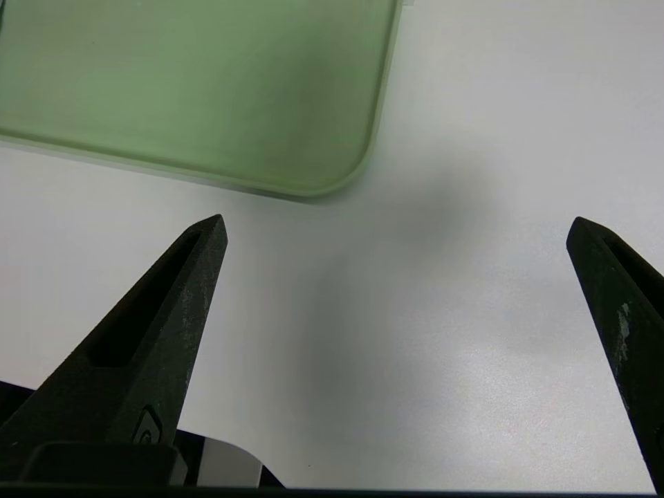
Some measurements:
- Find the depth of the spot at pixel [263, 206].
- 25cm
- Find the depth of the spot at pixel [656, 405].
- 7cm
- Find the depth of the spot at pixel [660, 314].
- 8cm
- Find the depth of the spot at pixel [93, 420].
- 7cm
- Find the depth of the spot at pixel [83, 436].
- 6cm
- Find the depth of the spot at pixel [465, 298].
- 23cm
